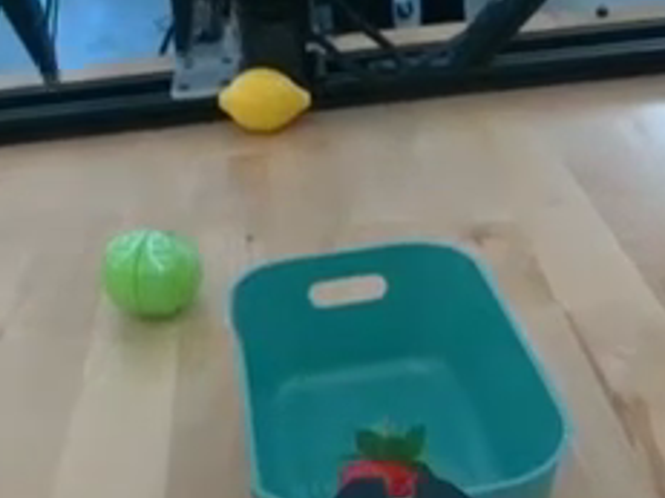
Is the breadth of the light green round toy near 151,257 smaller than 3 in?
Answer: Yep.
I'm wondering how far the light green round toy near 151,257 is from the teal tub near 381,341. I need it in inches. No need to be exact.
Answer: 5 in.
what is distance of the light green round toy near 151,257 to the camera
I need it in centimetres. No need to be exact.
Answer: 45 cm.
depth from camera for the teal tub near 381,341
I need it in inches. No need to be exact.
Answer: 16 in.
